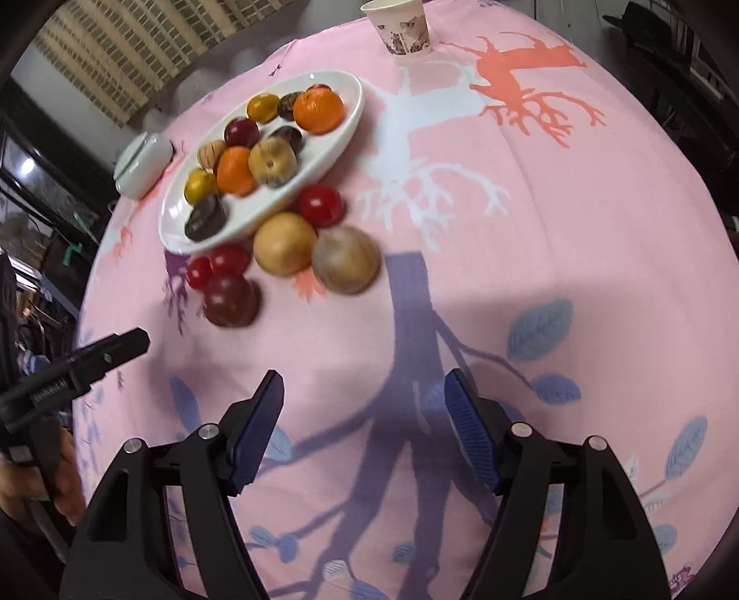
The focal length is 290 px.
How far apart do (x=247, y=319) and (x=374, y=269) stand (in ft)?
0.32

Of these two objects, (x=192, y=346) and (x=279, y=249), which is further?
(x=192, y=346)

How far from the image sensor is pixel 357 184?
20.3 cm

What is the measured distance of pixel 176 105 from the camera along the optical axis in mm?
754

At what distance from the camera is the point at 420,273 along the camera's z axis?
0.16 meters

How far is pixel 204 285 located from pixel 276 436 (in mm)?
137

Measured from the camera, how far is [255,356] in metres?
0.19

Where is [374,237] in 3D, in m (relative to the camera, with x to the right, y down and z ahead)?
(0.005, -0.042, 0.182)

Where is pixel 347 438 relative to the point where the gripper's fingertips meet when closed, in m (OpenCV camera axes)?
(-0.012, 0.041, 0.019)

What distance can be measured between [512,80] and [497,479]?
0.963ft

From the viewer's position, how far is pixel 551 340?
0.411 ft

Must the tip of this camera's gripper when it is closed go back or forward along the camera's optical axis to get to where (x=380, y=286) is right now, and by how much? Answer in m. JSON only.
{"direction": "forward", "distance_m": 0.041}

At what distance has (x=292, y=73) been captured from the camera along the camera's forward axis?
31.4cm

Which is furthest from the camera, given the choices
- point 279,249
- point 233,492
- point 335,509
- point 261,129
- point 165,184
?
point 165,184

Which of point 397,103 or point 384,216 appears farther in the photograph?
point 397,103

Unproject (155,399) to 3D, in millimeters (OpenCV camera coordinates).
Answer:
(-211, 98, 214)

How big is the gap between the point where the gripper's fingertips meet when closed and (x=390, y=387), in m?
0.03

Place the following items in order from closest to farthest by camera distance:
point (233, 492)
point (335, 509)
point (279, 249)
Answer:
point (233, 492)
point (335, 509)
point (279, 249)

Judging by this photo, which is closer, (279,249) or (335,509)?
(335,509)

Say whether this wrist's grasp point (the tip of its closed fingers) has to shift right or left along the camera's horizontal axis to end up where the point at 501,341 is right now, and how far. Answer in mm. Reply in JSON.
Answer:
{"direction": "right", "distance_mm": 70}

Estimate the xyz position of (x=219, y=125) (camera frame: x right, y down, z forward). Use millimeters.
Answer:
(-199, -240, 293)

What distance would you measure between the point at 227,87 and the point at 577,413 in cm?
71.9

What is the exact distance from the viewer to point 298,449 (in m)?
0.15

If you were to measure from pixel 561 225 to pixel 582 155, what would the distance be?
0.07 m

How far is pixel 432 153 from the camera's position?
7.31 inches

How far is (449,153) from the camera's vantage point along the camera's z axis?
0.590 ft

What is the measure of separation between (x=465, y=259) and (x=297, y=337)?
0.11 meters
